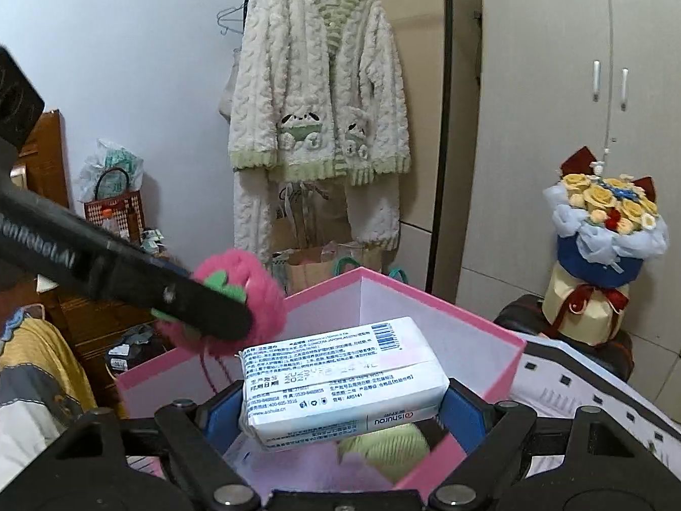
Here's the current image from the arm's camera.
**Question:** So to get the pink box at x=478, y=353 to the white tissue pack, are we moving it closer to the camera or farther from the camera?
**Answer:** closer

**Question:** Should the pink box at x=478, y=353 go left or right if it is to be horizontally centred in this photo?
**Answer:** left

